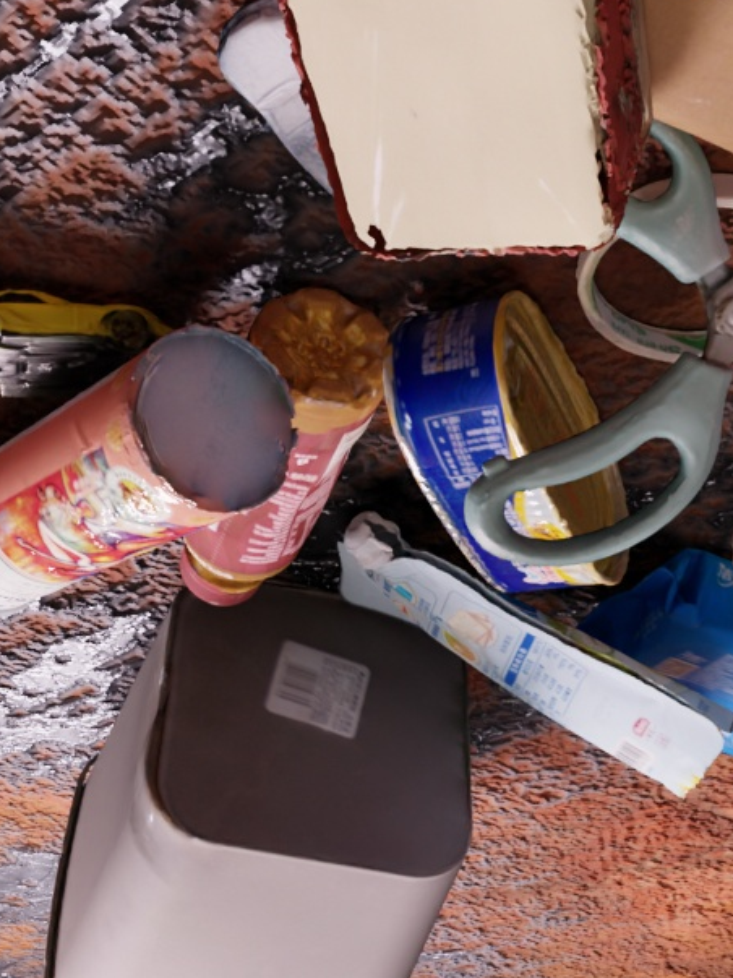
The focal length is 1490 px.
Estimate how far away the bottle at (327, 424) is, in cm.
62.6
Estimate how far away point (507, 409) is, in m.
0.561
